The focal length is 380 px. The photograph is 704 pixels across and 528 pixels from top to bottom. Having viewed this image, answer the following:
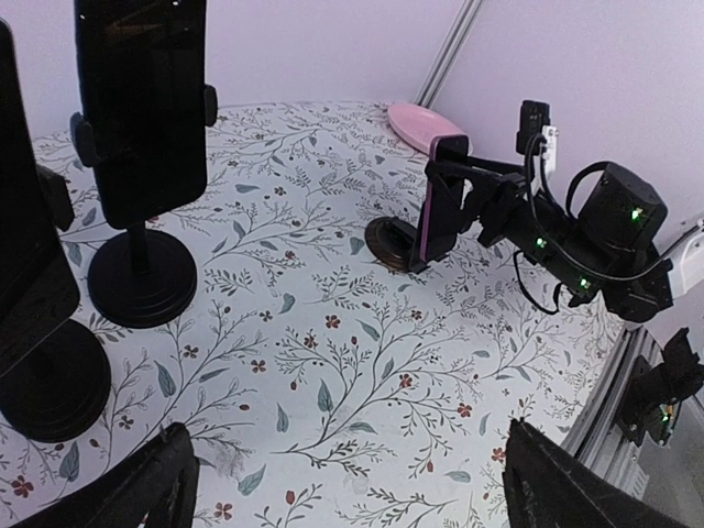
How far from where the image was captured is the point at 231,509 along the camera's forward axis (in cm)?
23.1

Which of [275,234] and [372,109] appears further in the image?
[372,109]

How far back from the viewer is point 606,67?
20.81 inches

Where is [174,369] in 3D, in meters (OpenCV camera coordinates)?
(-0.149, 0.095, 0.290)

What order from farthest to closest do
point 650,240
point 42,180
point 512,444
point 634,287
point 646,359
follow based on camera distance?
point 646,359
point 634,287
point 650,240
point 42,180
point 512,444

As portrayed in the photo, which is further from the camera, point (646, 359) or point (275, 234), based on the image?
point (646, 359)

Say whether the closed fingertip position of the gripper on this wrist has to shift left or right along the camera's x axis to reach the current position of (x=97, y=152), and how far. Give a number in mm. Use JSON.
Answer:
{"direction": "left", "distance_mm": 130}

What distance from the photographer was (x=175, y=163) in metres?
0.20

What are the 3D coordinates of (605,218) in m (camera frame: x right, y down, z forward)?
(0.214, -0.034, 0.261)

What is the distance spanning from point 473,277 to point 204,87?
0.43m

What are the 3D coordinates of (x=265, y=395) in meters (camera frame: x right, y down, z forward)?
(-0.071, 0.118, 0.305)

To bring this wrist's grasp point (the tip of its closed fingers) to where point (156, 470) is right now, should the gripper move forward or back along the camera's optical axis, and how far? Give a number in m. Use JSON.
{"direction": "back", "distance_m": 0.023}

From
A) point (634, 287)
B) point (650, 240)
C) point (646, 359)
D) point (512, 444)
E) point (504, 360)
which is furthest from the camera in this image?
point (646, 359)

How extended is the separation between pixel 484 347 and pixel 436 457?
161mm

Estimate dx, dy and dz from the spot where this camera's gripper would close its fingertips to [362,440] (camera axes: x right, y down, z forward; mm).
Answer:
(12, 109, 212)

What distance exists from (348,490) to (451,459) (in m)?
0.11

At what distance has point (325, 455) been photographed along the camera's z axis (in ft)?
0.94

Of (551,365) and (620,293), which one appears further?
(551,365)

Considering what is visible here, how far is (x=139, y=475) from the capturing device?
6.4 cm

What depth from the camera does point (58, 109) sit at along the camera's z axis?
39.4cm

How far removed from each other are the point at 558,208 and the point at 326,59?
1.698 feet

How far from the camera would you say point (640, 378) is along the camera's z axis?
456mm

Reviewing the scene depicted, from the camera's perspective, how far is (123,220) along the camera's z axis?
0.631 feet

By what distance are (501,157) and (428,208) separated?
495 millimetres

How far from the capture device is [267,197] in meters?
0.47

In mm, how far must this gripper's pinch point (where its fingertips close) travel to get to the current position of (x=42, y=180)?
152

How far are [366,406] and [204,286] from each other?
0.641 feet
